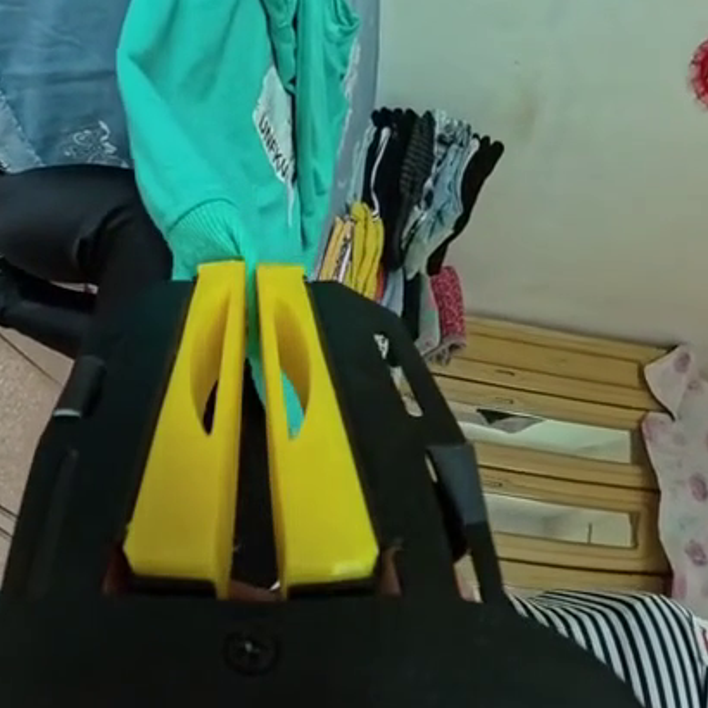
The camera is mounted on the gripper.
The spot at pixel column 19, row 247 has a depth from the camera of 2 ft.
Taking depth into account, the spot at pixel column 631, row 151 and the spot at pixel column 513, row 382 are 4 ft apart.
The photo places the spot at pixel column 608, row 68 at a depth of 5 ft.
The spot at pixel column 608, row 68 lies at a distance from the spot at pixel column 19, row 247 of about 6 ft.
In camera coordinates, the spot at pixel column 631, row 151 has a depth of 6 ft.
